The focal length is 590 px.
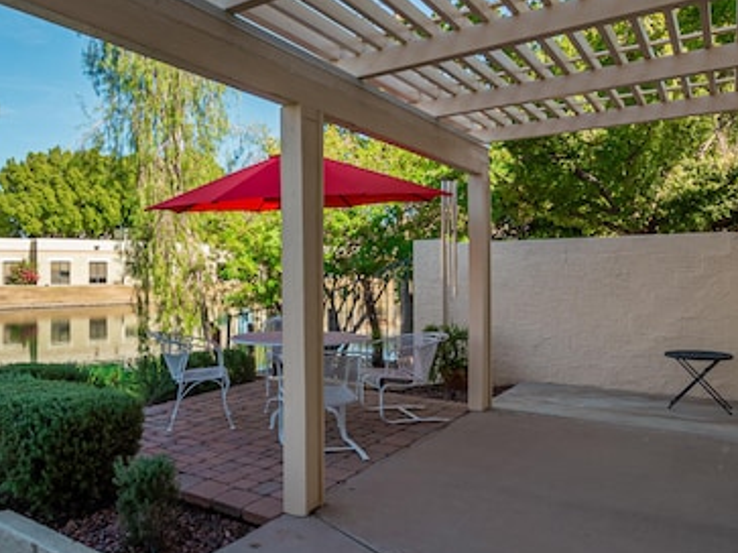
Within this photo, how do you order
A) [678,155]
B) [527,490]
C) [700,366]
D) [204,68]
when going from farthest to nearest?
[678,155], [700,366], [527,490], [204,68]

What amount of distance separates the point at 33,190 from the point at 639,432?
35.0 metres

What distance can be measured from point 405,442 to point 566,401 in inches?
88.3

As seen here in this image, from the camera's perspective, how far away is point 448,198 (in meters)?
5.50

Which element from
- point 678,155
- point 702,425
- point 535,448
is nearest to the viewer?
point 535,448

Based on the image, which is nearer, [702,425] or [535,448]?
[535,448]

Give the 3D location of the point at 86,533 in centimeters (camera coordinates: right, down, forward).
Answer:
(-137, 124, 269)

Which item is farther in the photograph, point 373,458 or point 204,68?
point 373,458

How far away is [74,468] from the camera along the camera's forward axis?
276 cm

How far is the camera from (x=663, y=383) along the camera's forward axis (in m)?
6.61

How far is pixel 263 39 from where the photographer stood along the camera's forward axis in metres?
2.71

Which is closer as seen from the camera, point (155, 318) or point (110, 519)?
point (110, 519)

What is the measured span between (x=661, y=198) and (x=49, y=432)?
9945mm

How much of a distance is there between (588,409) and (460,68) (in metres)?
3.33

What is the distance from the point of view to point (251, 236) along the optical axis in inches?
292

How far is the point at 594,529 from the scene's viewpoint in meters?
3.08

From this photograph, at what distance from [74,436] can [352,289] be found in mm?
5691

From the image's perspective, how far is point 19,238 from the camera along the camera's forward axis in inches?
1167

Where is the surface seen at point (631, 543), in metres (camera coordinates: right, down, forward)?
(1.13, 1.19, 2.95)

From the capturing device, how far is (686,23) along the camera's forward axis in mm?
8421

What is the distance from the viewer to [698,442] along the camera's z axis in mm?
4815

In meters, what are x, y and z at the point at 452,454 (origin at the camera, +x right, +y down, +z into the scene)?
(0.51, 1.18, 4.13)

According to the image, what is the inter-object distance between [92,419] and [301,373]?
111cm
